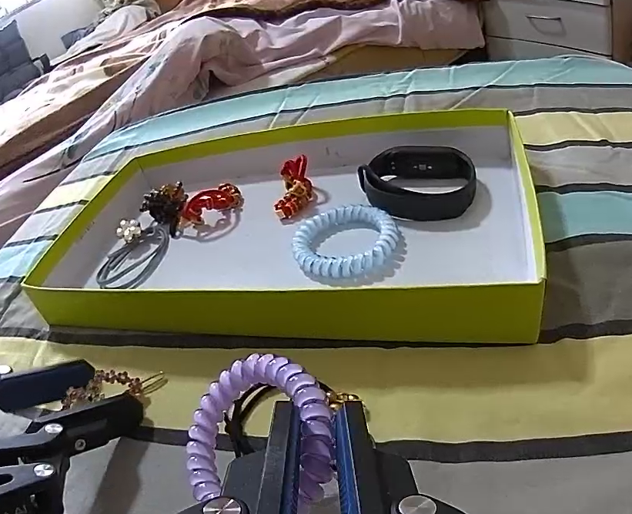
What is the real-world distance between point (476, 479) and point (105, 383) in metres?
0.177

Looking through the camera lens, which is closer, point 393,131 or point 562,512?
point 562,512

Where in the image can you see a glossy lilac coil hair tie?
(239, 421)

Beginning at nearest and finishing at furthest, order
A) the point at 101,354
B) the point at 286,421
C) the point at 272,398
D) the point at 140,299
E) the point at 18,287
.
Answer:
the point at 286,421 → the point at 272,398 → the point at 140,299 → the point at 101,354 → the point at 18,287

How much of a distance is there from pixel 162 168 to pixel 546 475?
324mm

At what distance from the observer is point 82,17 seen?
2.403 m

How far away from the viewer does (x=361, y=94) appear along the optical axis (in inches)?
15.77

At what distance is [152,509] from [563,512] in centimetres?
14.9

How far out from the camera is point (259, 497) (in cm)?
7.8

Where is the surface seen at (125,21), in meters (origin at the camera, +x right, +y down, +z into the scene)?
(-1.061, -1.350, 2.297)

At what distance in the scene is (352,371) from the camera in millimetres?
187

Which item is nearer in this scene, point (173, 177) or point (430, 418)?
point (430, 418)

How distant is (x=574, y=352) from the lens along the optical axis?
0.163m

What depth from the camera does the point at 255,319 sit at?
0.658 feet

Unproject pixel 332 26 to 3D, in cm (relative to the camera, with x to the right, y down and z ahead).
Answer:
(3.6, -51.5, 97.1)

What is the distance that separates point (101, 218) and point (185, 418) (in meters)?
0.188

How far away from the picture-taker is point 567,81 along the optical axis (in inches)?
13.41

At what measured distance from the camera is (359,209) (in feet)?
0.825
